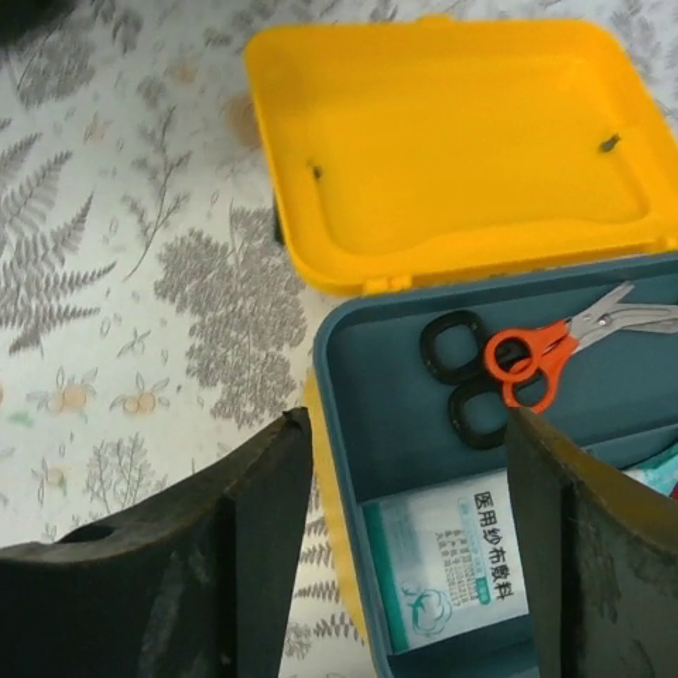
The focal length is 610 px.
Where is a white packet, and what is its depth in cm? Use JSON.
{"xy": [441, 528], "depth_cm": 24.8}
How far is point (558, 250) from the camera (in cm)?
29.4
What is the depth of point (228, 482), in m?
0.10
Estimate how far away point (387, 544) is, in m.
0.24
